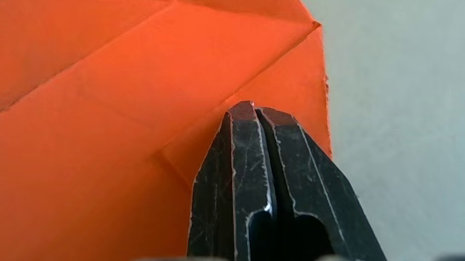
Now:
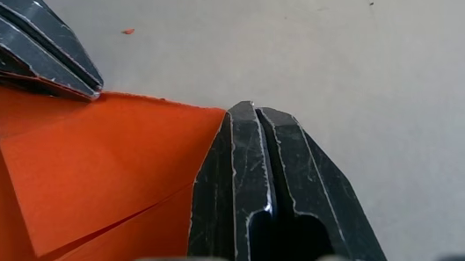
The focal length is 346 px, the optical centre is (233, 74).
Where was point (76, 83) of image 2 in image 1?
moved
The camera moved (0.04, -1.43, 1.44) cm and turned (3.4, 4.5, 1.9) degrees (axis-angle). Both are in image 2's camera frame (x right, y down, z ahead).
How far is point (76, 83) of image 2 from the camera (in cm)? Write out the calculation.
Same point in image 1: it moved, so can't triangulate
Estimated depth ~ 9.9 cm
